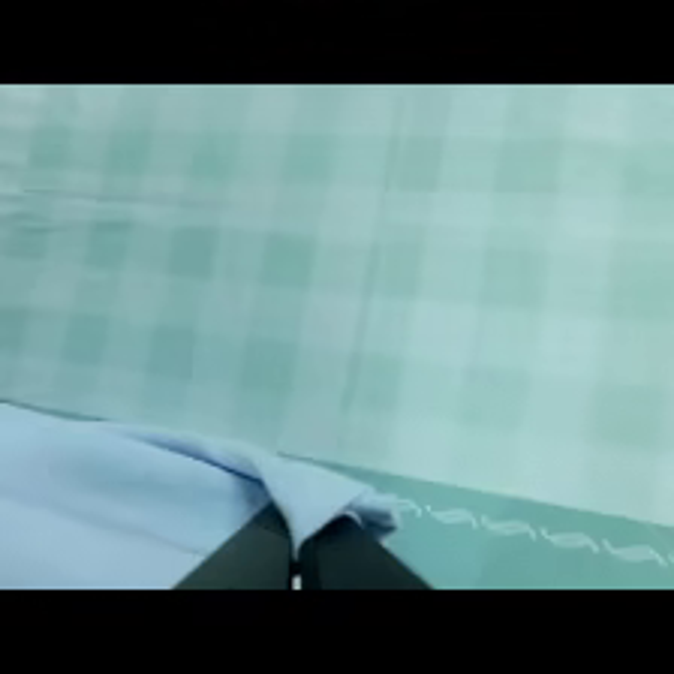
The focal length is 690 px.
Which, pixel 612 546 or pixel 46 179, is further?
pixel 46 179

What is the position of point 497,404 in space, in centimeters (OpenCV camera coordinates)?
(13.3, 2.0, 44.8)

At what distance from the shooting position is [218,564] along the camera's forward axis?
14.2cm

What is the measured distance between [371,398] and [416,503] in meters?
0.08

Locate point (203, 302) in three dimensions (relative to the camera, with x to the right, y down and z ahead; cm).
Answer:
(-6.7, -5.4, 51.8)

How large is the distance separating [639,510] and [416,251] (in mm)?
217

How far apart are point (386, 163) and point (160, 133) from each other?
188 millimetres

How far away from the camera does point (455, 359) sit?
0.46 metres

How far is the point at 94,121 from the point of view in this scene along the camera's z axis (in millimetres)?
573

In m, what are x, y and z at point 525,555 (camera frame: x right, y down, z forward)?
(0.143, 0.112, 0.426)

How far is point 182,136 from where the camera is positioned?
550 millimetres

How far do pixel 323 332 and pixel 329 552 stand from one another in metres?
0.35

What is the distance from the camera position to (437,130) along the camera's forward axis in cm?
48.9

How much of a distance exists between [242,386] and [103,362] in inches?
4.60

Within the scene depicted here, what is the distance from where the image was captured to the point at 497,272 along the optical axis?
463mm

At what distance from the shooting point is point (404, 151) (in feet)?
1.62

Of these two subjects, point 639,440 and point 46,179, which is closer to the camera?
point 639,440

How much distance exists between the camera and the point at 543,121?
469 mm

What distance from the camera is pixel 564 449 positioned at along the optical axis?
431 mm

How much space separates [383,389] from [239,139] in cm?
22.9
